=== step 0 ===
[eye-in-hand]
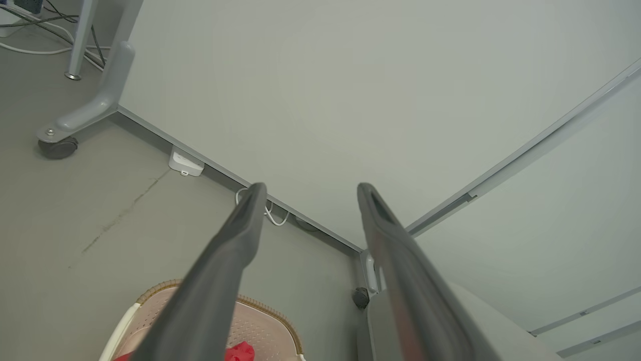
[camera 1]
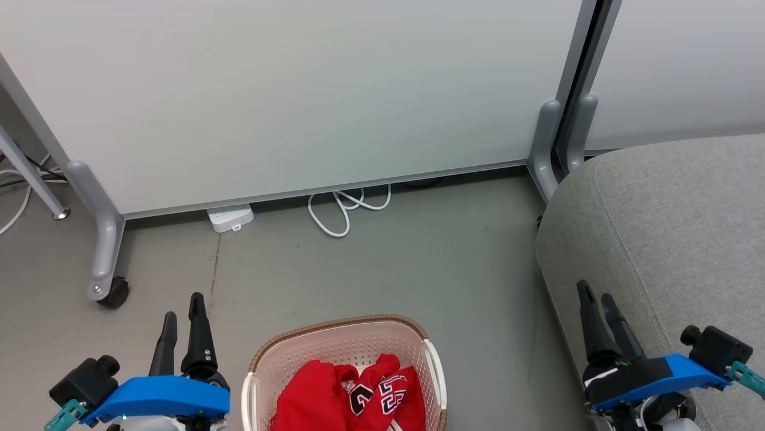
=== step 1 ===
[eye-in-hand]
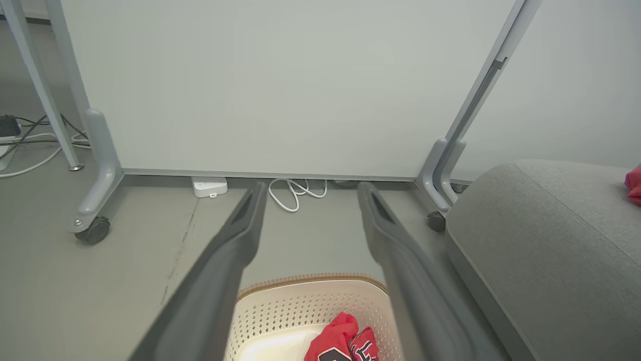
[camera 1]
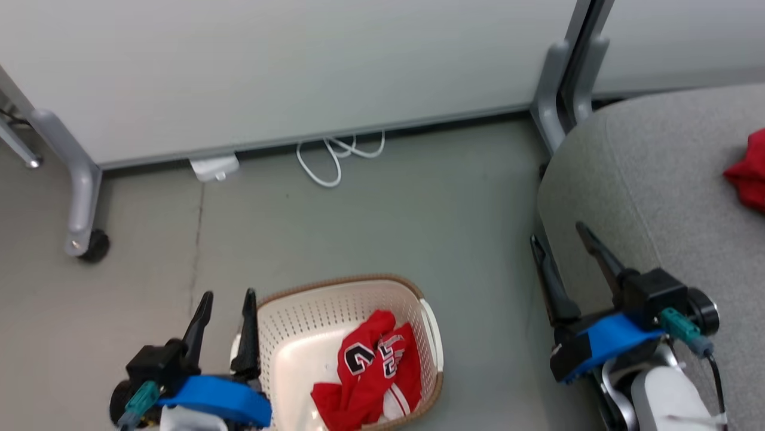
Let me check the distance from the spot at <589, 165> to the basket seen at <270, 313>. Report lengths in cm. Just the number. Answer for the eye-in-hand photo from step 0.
99.2
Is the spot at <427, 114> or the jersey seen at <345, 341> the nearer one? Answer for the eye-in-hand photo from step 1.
jersey seen at <345, 341>
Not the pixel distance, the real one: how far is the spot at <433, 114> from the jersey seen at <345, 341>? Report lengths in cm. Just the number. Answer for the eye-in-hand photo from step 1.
62.9
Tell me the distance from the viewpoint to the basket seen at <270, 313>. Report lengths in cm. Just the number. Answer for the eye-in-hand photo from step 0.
44.7
